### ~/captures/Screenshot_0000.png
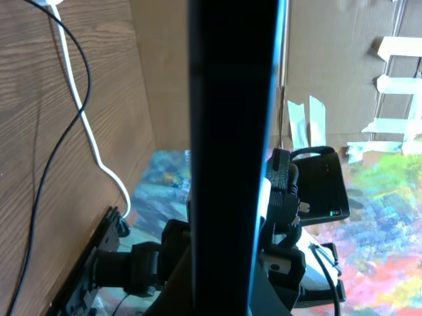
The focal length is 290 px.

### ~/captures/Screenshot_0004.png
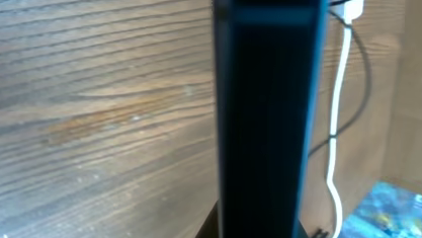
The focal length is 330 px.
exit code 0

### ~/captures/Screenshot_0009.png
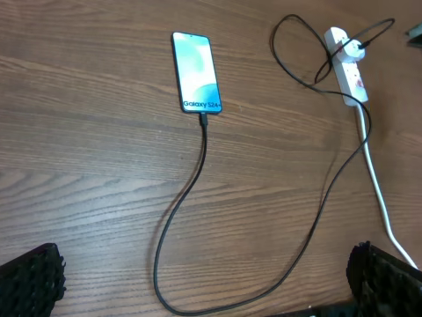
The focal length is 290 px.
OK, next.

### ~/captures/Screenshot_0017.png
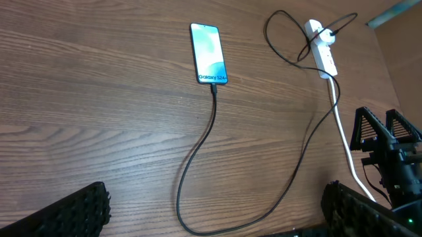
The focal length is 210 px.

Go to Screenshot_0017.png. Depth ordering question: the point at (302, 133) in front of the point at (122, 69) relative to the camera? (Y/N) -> N
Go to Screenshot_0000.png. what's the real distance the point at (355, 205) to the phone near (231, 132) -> They're about 48.1 inches apart.
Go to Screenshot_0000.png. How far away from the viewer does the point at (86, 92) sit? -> 22.1 inches or so.
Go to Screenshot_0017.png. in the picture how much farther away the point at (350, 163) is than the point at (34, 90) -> Roughly 10.5 inches.
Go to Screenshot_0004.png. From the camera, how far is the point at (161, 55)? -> Somewhere near 11.0 inches.
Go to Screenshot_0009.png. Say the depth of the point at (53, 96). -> Approximately 15.3 inches.
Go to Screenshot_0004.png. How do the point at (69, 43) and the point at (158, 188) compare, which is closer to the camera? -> It looks like the point at (69, 43) is nearer.
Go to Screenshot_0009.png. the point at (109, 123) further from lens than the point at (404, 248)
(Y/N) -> N
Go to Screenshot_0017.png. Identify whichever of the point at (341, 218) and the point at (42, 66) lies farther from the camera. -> The point at (42, 66).
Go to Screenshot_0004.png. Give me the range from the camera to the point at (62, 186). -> Somewhere near 9.7 inches.
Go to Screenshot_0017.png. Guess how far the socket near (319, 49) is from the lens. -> The socket near (319, 49) sits about 26.5 inches away.
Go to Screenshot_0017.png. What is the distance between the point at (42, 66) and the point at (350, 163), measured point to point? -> Straight line: 30.0 inches.
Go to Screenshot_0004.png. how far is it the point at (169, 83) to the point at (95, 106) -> It comes to 2.7 inches.
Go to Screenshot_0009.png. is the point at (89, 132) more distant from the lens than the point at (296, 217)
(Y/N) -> N
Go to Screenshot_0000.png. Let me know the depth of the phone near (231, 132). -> I'd say 1.7 inches.
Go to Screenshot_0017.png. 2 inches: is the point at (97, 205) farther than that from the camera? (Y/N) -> Y
